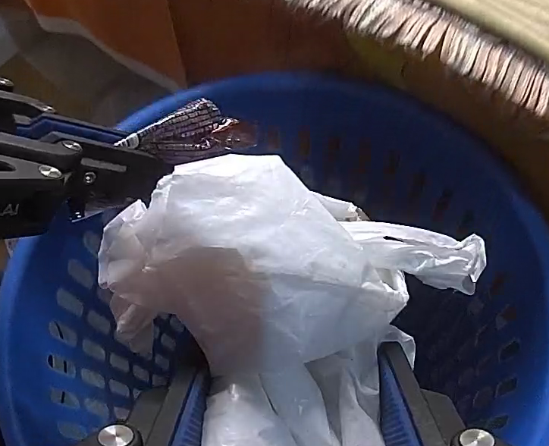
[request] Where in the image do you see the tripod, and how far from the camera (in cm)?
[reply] Tripod not found
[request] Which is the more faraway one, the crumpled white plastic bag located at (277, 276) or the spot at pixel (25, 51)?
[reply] The spot at pixel (25, 51)
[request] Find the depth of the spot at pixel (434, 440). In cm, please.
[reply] 7.6 cm
